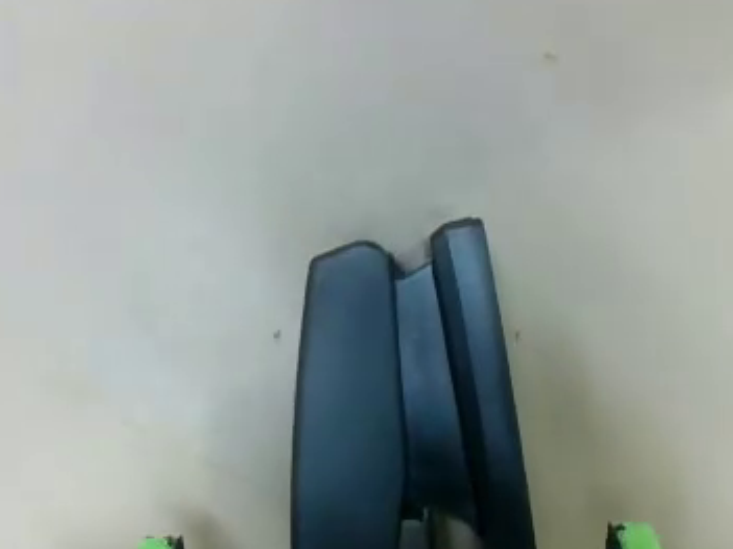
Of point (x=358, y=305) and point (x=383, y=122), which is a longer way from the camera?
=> point (x=383, y=122)
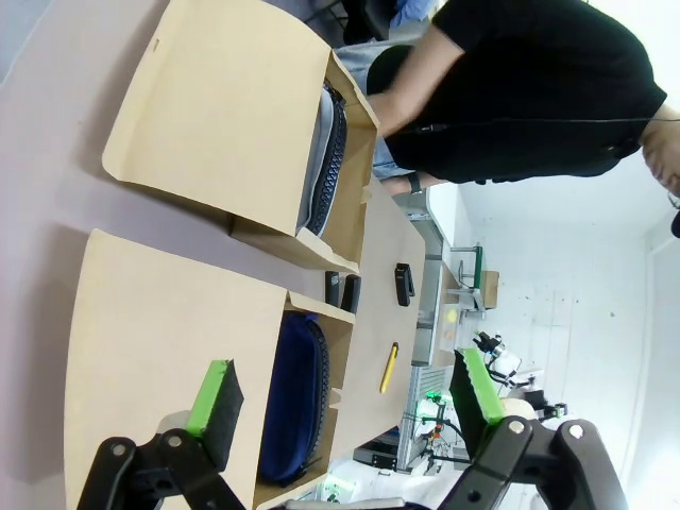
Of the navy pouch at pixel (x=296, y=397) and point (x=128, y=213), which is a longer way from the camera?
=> navy pouch at pixel (x=296, y=397)
